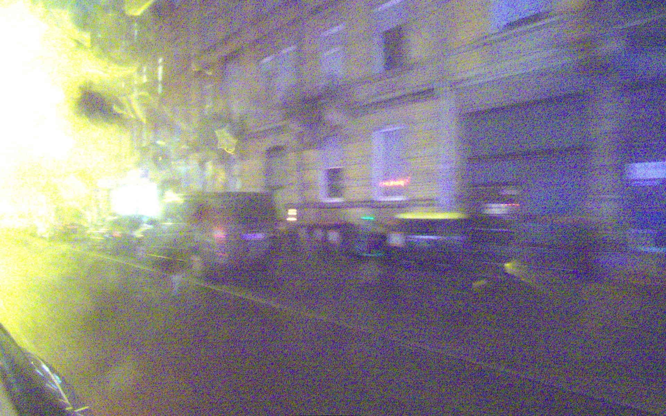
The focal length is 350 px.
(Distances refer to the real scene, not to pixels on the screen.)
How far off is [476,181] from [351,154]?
149 inches

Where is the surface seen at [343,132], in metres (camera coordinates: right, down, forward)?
(0.49, -2.25, 10.78)

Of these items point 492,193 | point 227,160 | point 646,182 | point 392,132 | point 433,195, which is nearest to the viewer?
point 646,182

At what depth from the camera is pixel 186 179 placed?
58.3 feet

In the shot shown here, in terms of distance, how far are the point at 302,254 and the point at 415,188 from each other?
158 inches

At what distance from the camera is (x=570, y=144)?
7.23 m

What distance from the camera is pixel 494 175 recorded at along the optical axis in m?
8.29

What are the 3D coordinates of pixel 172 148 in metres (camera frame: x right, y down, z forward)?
(-8.46, -3.09, 18.90)

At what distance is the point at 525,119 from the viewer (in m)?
7.82

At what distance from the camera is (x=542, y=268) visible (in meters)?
7.46

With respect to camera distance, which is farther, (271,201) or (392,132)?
(392,132)

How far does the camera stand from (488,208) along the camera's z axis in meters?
8.34

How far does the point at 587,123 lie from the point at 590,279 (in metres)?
3.04

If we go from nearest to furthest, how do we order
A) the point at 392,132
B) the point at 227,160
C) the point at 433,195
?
the point at 433,195
the point at 392,132
the point at 227,160

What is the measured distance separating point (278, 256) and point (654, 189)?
7.62 meters

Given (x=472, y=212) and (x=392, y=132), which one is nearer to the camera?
(x=472, y=212)

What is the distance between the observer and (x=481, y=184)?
27.8 ft

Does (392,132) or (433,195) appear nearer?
(433,195)

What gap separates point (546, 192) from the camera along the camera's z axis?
24.7 ft

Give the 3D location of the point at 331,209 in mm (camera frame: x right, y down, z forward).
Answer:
(131, 78, 11260)

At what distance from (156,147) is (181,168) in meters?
2.55

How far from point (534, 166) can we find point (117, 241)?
12466 mm

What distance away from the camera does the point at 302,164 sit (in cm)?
1221
